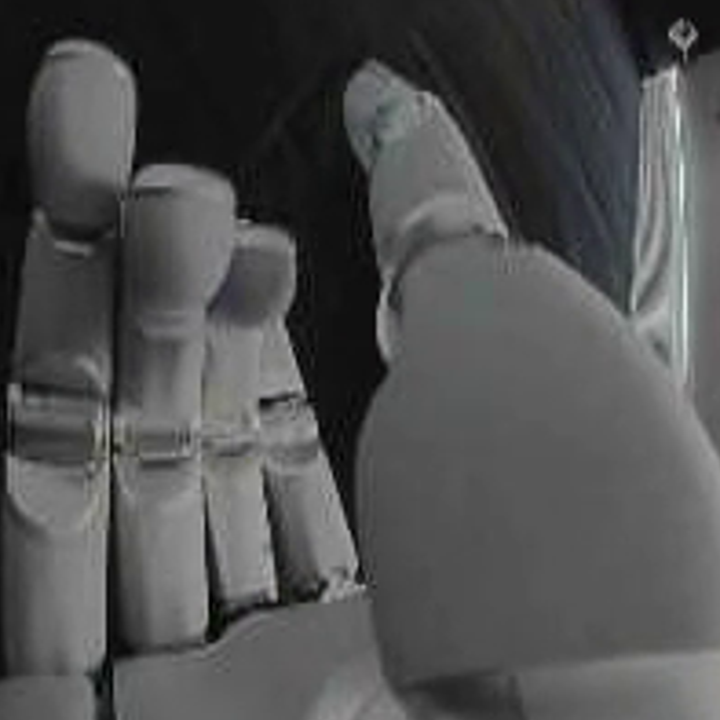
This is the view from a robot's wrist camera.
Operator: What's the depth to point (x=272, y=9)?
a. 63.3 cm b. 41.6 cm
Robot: a.
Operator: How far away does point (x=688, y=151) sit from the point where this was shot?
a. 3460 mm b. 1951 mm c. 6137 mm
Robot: b.
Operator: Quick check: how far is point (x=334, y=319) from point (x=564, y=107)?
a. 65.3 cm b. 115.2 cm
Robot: b.
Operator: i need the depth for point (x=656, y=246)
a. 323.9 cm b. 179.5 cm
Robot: b.
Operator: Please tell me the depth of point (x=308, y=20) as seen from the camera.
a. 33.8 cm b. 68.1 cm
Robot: b.
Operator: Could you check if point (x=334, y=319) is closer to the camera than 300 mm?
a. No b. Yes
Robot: a.
